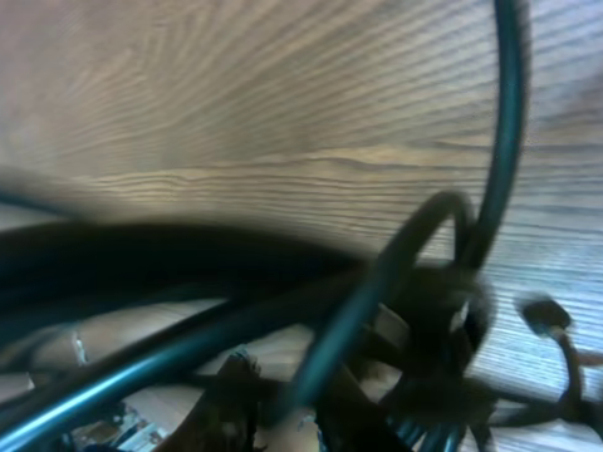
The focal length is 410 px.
<question>dist the spot at 354,162 to the spot at 63,28, in meters? A rough figure will do. Number only.</question>
<answer>0.41</answer>
<question>How far is the spot at 393,102 from where the picture was taken, in meters? A rough figure will do. Number only.</question>
<answer>0.24</answer>
<question>Pick the farther one: the spot at 516,301 or the spot at 209,128.</question>
<answer>spot at 209,128</answer>
<question>Tell me the distance from the camera to the spot at 67,21. I need it in meters. A rough figure will do. Number only.</question>
<answer>0.45</answer>
<question>Who's farther from the camera here, the spot at 354,162 or the spot at 446,176?</question>
<answer>spot at 354,162</answer>
<question>how far away is the spot at 63,28 from the camera in this shot
I need it in meters. A rough figure will do. Number only.</question>
<answer>0.46</answer>
